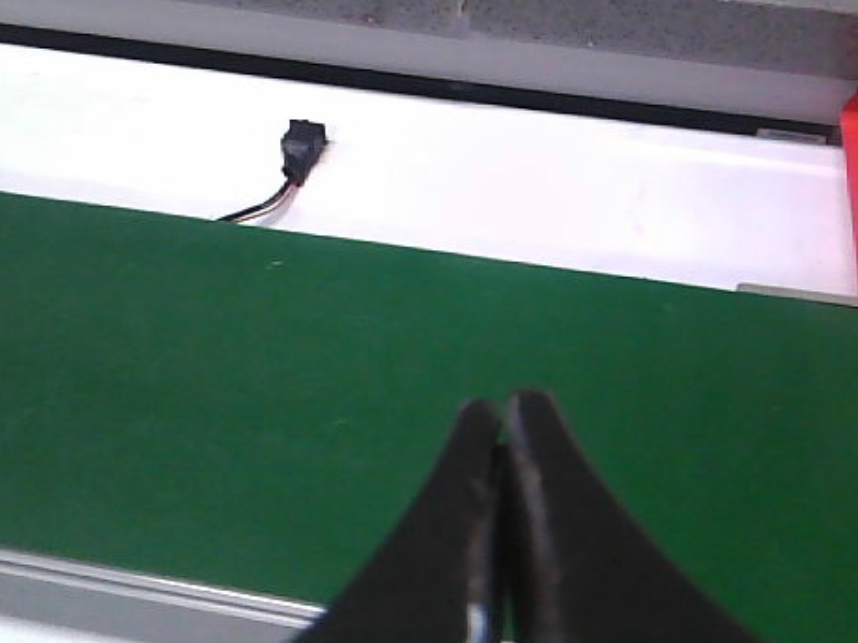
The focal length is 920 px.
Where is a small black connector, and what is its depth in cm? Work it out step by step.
Location: (305, 141)
Opposite edges: (286, 177), (314, 121)
Size in the image = sqrt((314 - 286)**2 + (177 - 121)**2) = 63 px
Real size ~ 3.7 cm
Distance = focal length * real size / size in the image = 920 * 3.7 / 63 = 54.0 cm
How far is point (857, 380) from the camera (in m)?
0.34
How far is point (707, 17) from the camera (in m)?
0.47
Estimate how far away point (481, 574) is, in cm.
7.5
